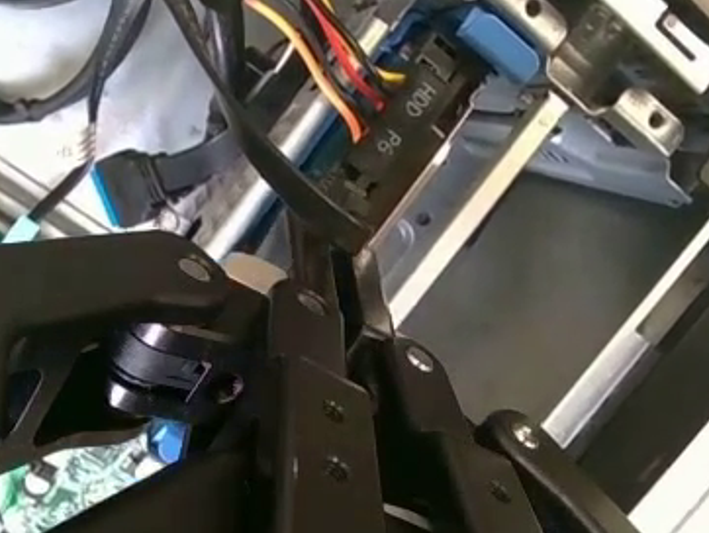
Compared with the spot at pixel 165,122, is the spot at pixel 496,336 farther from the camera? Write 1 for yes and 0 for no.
0

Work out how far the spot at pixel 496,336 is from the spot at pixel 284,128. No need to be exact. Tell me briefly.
roughly 4 inches

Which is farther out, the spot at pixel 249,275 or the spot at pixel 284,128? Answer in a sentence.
My answer is the spot at pixel 284,128.

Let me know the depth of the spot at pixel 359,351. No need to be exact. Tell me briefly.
Somewhere near 5 inches.

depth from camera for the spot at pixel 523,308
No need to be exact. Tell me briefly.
Estimated at 10 inches.

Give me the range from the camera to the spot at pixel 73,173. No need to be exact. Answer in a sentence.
That's 11 inches.

